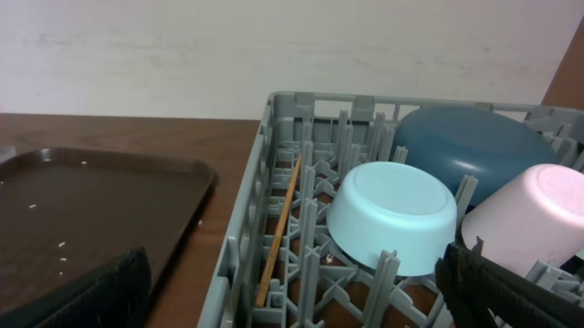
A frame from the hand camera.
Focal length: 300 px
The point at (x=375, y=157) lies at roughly 45 cm from the camera.
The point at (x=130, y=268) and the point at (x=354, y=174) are 22 cm apart.
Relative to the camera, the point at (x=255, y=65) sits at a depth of 56 cm.
